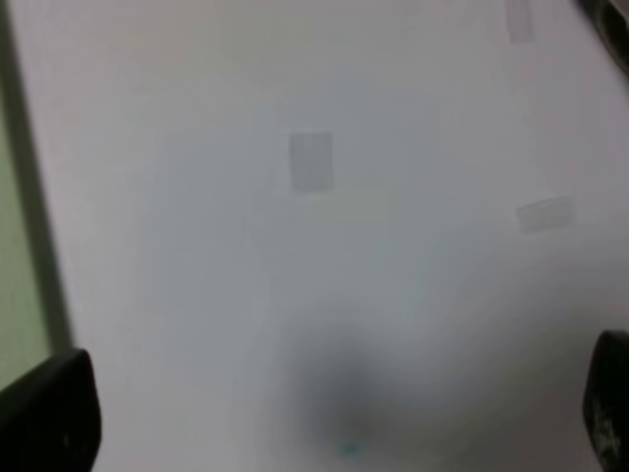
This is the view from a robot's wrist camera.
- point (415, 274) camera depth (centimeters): 28.5
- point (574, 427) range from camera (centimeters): 28.9
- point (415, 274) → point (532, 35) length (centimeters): 13.6
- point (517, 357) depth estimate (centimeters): 28.8
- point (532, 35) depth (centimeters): 30.4
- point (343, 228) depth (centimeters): 28.1
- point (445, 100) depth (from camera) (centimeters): 29.5
